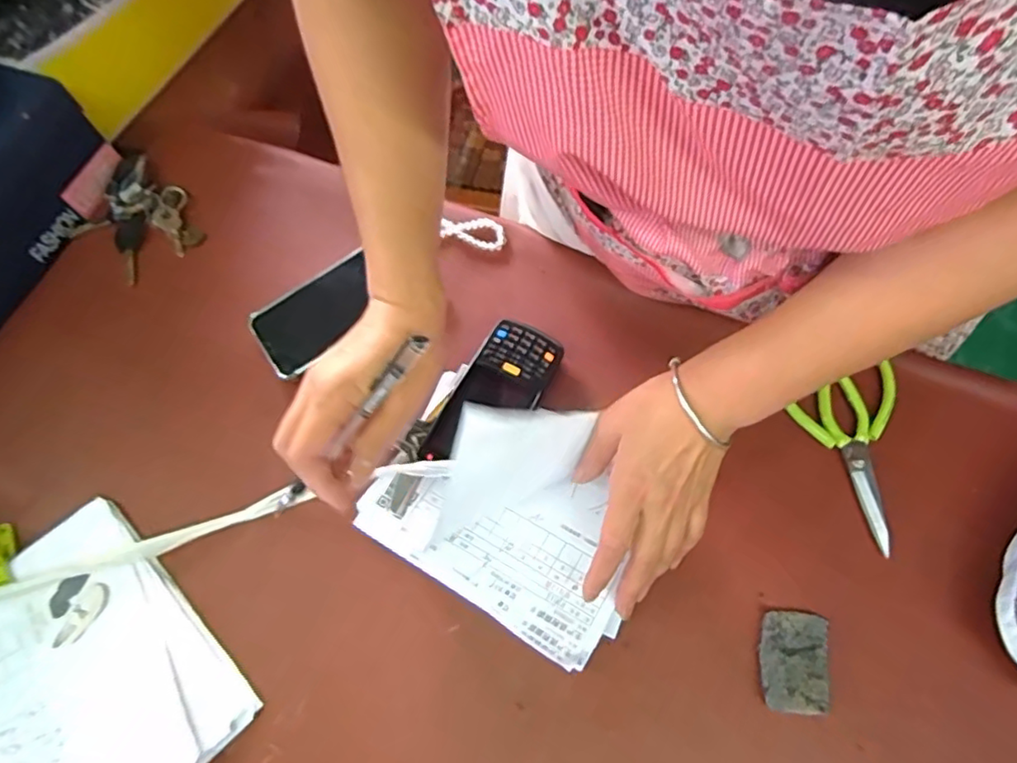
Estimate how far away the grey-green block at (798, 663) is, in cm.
45.8
